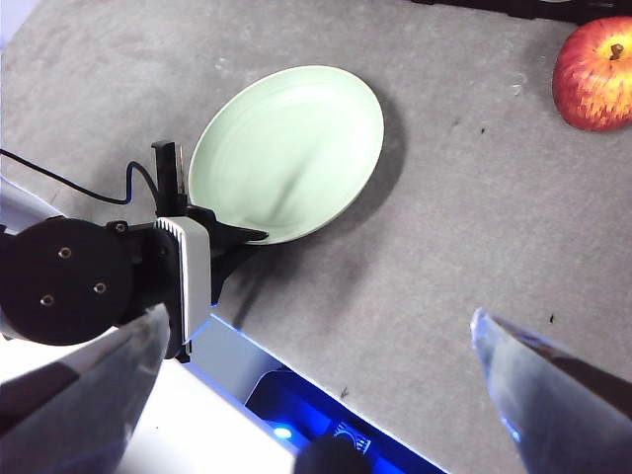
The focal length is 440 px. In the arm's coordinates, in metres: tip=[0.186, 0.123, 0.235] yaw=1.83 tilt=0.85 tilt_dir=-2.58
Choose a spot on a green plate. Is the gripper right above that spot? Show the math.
Green plate: pixel (288, 153)
Going straight down, the gripper lands at: (418, 394)
Error right in the picture ≈ -0.110 m
Error up in the picture ≈ 0.231 m
Picture right, in the arm's axes = (cos(yaw), sin(yaw)) = (cos(1.83), sin(1.83)) = (-0.256, 0.967)
Picture up, in the arm's axes = (-sin(yaw), cos(yaw)) = (-0.967, -0.256)
Move = error right * picture right + error up * picture up = -0.110 * (-0.256, 0.967) + 0.231 * (-0.967, -0.256) = (-0.195, -0.166) m
Goal = tip + move = (0.186, 0.123) + (-0.195, -0.166) = (-0.009, -0.043) m
Distance to move = sqrt((-0.195)^2 + (-0.166)^2) = 0.256 m
Lined up (within 0.02 m)? 0.256 >= 0.02, so no
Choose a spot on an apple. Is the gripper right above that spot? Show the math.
Apple: pixel (593, 66)
Going straight down, the gripper lands at: (418, 394)
Error right in the picture ≈ 0.144 m
Error up in the picture ≈ 0.200 m
Picture right, in the arm's axes = (cos(yaw), sin(yaw)) = (cos(1.83), sin(1.83)) = (-0.256, 0.967)
Picture up, in the arm's axes = (-sin(yaw), cos(yaw)) = (-0.967, -0.256)
Move = error right * picture right + error up * picture up = 0.144 * (-0.256, 0.967) + 0.200 * (-0.967, -0.256) = (-0.230, 0.088) m
Goal = tip + move = (0.186, 0.123) + (-0.230, 0.088) = (-0.044, 0.211) m
Distance to move = sqrt((-0.230)^2 + 0.088^2) = 0.246 m
Lined up (within 0.02 m)? 0.246 >= 0.02, so no
